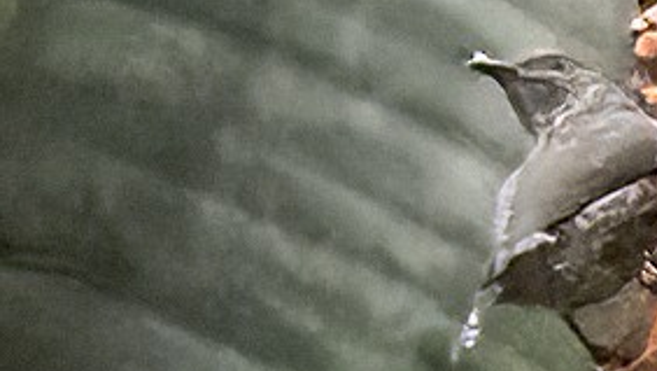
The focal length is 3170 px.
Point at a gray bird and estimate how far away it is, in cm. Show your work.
Pixel: (571, 192)
Edges: (557, 311), (585, 66)
Size in the image = √((585 - 557)² + (311 - 66)²) = 247 px
Actual size ≈ 5.9 cm
Distance from the camera = focal length × actual size / size in the image = 3170 × 5.9 / 247 = 75.7 cm
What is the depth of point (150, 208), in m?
0.803
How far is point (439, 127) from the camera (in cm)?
78.7
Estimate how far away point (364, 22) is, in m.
0.794
